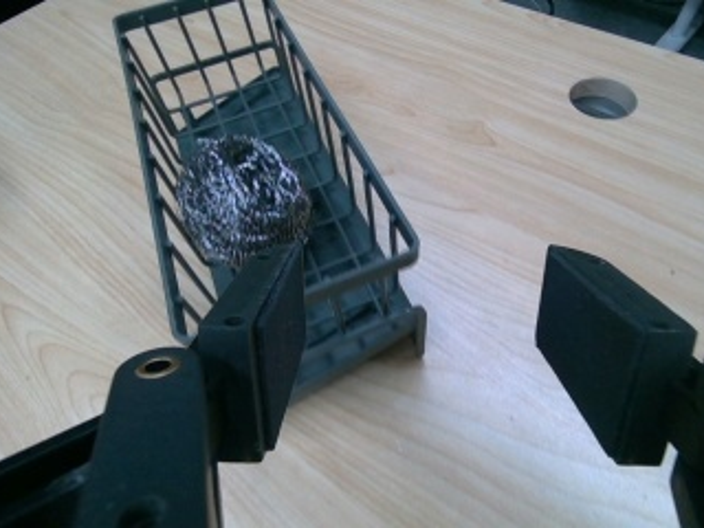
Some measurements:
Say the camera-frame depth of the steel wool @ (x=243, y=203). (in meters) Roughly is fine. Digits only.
0.21
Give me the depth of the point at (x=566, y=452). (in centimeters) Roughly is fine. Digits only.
22
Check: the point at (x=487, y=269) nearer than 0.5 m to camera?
Yes
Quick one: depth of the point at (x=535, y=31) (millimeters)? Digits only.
410
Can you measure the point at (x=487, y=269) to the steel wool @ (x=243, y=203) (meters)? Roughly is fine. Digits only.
0.15
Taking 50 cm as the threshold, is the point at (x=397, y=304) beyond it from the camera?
No
